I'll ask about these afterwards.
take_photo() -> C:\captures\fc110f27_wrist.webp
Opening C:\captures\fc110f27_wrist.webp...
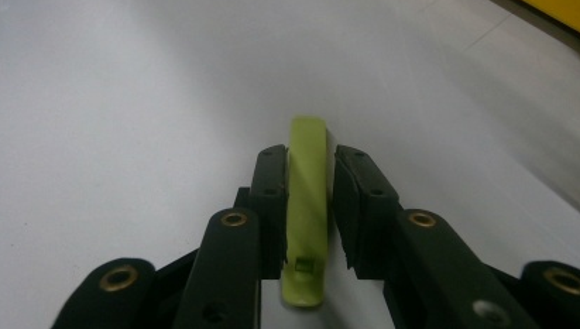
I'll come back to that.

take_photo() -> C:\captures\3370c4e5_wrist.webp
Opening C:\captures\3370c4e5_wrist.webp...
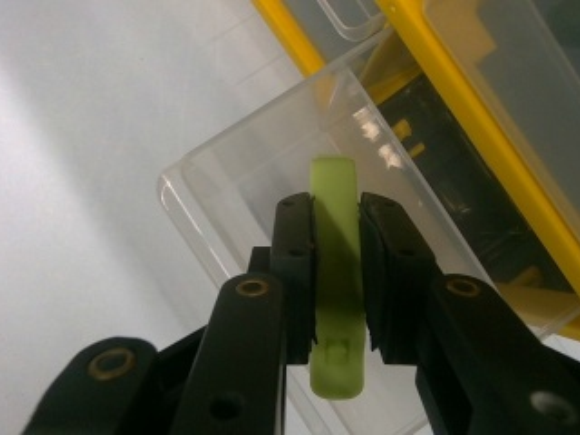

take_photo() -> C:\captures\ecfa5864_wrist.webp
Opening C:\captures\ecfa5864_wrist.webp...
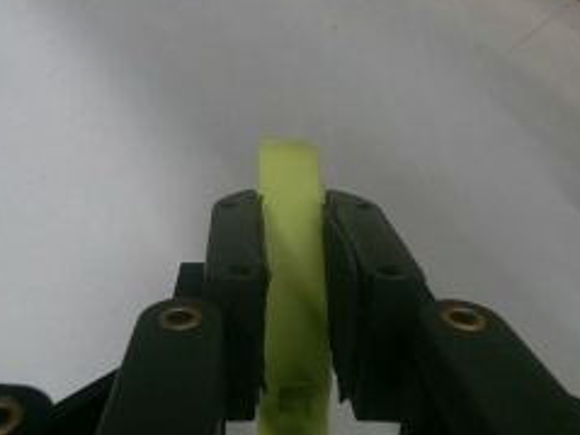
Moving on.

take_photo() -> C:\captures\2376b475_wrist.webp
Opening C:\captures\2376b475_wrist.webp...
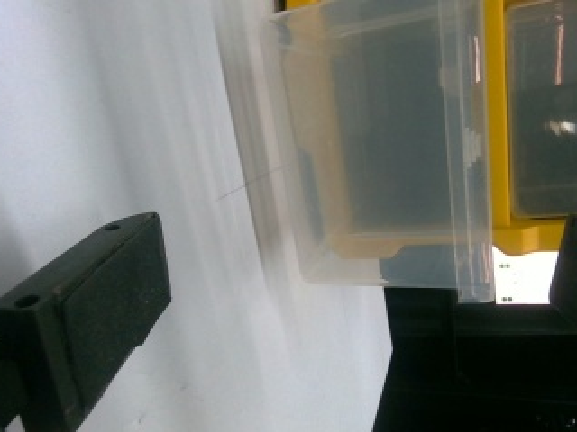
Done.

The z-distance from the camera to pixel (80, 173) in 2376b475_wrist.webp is 10.8cm.
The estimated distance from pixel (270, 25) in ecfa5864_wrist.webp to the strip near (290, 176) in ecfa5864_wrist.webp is 9.7cm.
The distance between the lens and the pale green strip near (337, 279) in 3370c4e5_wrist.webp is 9.4cm.
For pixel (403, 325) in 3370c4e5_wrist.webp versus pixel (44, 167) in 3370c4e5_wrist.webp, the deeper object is pixel (44, 167) in 3370c4e5_wrist.webp.
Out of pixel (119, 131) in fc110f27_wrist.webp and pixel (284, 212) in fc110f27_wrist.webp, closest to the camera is pixel (284, 212) in fc110f27_wrist.webp.
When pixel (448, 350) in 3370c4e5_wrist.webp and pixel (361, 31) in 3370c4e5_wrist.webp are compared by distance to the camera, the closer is pixel (448, 350) in 3370c4e5_wrist.webp.
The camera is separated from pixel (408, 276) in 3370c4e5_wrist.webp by 7.6cm.
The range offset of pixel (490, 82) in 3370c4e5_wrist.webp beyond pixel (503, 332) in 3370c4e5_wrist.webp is 5.2cm.
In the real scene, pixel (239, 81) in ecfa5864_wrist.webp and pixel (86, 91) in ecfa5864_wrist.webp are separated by 4.7cm, point to point.
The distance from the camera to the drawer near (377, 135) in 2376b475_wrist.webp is 14.2cm.
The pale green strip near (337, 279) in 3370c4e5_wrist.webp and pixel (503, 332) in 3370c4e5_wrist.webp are 4.1cm apart.
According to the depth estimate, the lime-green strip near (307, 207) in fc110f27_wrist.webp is 8.9cm from the camera.
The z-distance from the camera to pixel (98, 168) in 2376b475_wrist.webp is 11.3cm.
